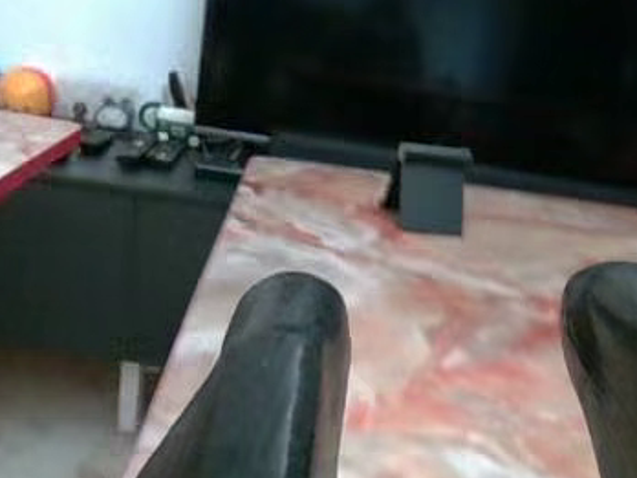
Operator: Between the spot at pixel column 6, row 132 and the spot at pixel column 458, row 152, which is at greater depth?
Robot: the spot at pixel column 6, row 132
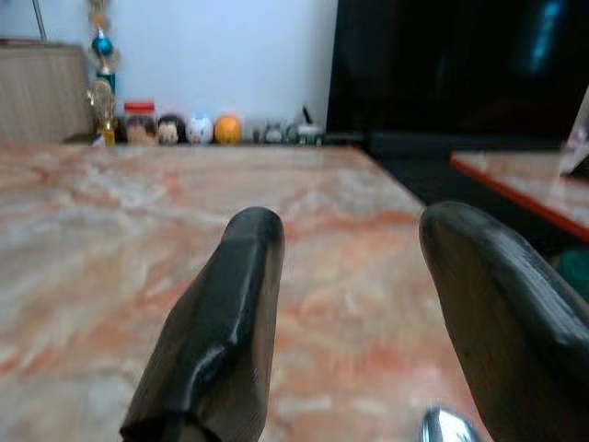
Operator: Between the spot at pixel column 348, row 151 and the spot at pixel column 90, row 51, which is at greater depth?
Robot: the spot at pixel column 90, row 51
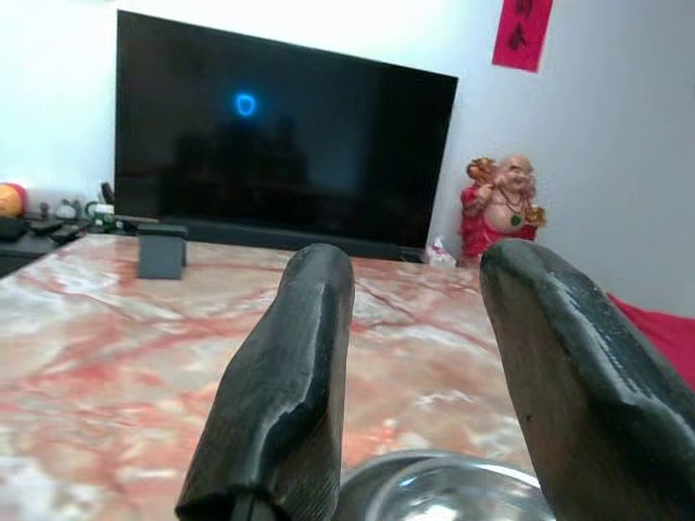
Operator: Between the spot at pixel column 75, row 201 and the spot at pixel column 225, row 296, which is at greater depth?
Robot: the spot at pixel column 75, row 201
